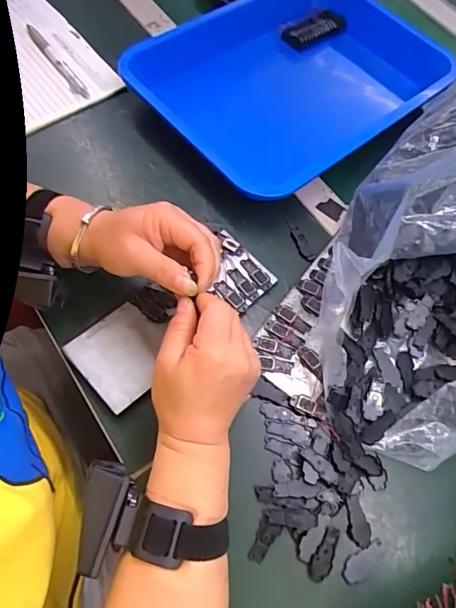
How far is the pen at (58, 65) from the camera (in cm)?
55.7
